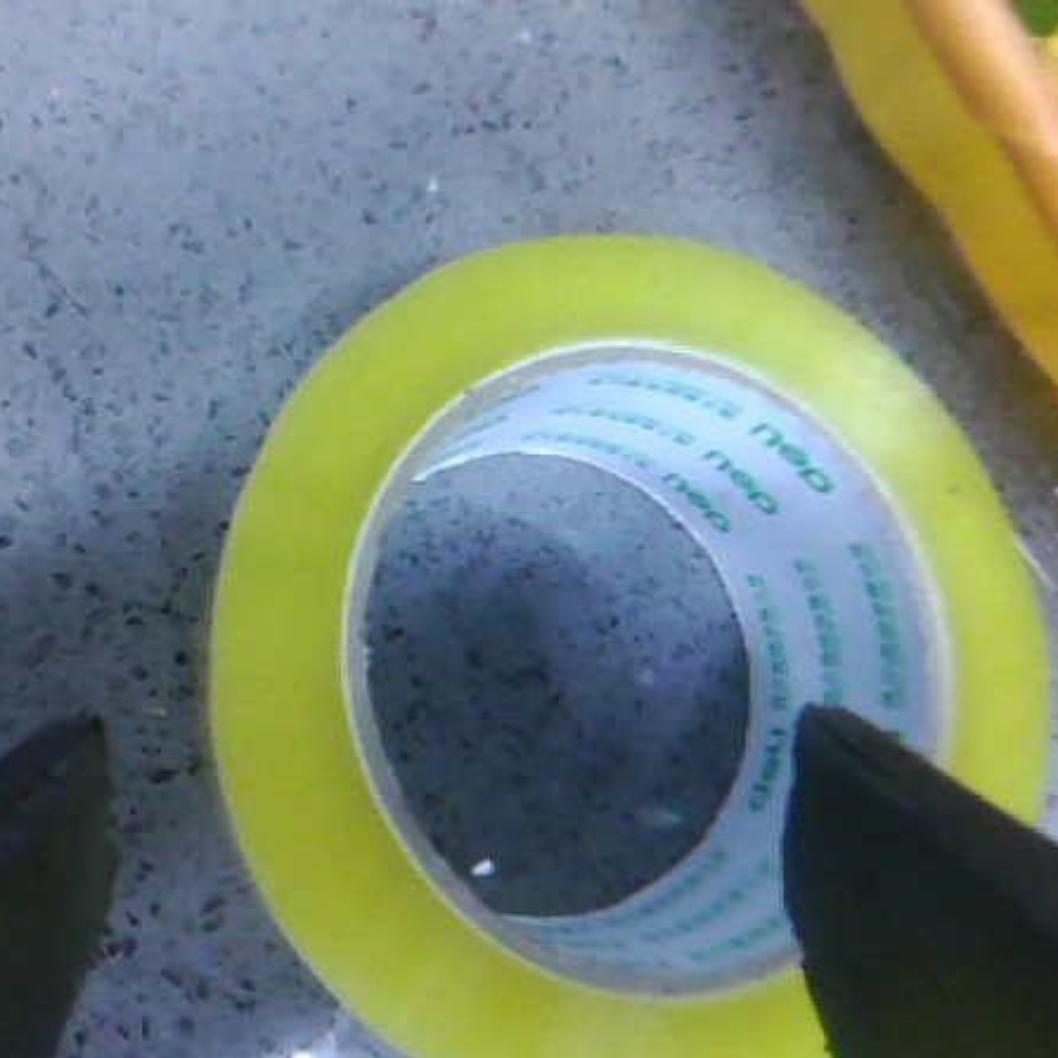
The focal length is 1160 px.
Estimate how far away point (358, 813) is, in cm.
13.1
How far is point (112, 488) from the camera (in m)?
0.17
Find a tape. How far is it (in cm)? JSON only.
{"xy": [663, 365], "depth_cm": 15.5}
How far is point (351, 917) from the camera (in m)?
0.13
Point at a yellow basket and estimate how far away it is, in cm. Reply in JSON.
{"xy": [1052, 147], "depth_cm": 15.2}
